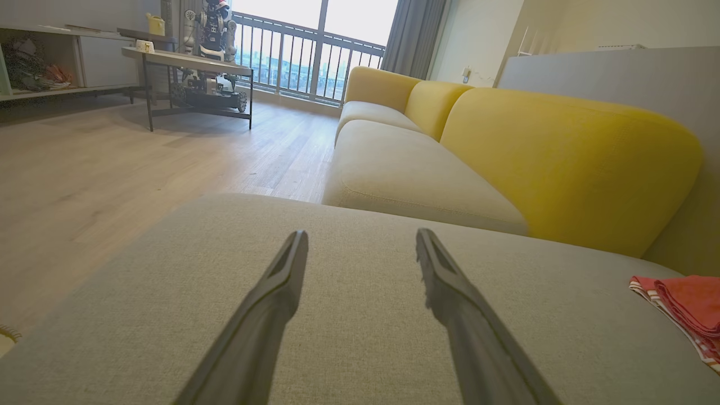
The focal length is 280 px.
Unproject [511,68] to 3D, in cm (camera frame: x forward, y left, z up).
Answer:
(160.4, -90.4, 74.2)

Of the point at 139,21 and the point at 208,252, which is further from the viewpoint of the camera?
the point at 139,21

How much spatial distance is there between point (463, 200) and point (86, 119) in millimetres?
2260

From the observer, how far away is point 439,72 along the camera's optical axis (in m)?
2.830

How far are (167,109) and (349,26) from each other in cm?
233.4

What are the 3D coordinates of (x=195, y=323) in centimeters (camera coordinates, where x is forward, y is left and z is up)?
(24.5, 14.7, -11.7)

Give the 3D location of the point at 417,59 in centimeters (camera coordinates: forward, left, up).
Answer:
(329.0, -71.0, 161.3)

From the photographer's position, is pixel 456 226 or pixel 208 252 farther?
pixel 456 226

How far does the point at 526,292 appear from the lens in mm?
356

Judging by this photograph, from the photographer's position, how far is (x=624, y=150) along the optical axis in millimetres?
611

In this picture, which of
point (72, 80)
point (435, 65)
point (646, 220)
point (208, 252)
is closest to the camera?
point (208, 252)

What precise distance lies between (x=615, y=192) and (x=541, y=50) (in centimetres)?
142.1

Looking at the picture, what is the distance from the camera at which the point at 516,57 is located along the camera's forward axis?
1.590m

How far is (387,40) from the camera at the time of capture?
3.254 m

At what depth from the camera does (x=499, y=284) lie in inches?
14.29

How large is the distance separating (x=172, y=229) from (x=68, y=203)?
0.962 m

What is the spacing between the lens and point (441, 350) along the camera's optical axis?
25.9 centimetres

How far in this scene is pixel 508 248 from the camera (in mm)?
465

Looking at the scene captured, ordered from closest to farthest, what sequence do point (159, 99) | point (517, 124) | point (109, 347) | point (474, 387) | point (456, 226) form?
point (474, 387) → point (109, 347) → point (456, 226) → point (517, 124) → point (159, 99)

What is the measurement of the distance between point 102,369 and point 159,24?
2959mm

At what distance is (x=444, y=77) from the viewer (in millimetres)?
2663

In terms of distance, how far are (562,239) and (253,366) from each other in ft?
2.815

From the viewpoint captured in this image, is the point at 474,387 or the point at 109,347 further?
the point at 109,347
